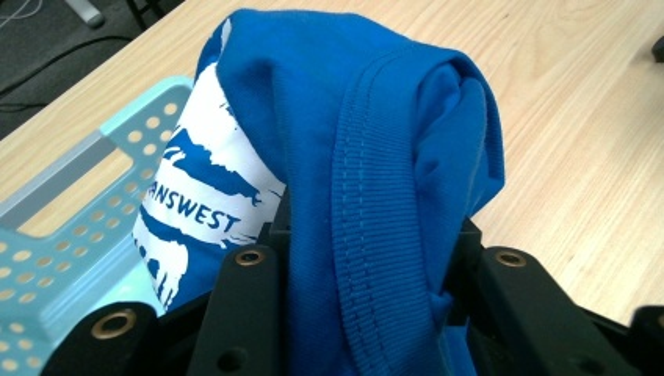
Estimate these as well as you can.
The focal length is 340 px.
I want to know how far the surface at (523, 22) is from the camera. [centimetres] Reply in plain English.
=> The surface at (523, 22) sits about 31.9 cm away.
Can you measure the folded blue cloth located at (376, 195) to the surface at (348, 285)? [centimetres] Reply in plain English.
=> Close to 2.0 cm.
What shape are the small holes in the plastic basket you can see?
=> The small holes are round.
Which one is closer to the lens, the surface at (146, 146) or the surface at (638, 39), in this image? Reply in plain English.
=> The surface at (146, 146) sits closer.
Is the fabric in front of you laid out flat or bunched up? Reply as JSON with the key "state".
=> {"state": "bunched up"}
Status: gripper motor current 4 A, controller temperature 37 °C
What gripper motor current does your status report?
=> My status reports a gripper motor current of 4 A.
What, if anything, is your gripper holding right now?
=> I'm holding a piece of blue fabric with a white printed design.
What's the z-distance of the folded blue cloth located at (376, 195) from the camera? [centimetres] Reply in plain English.
=> Around 7.2 cm.
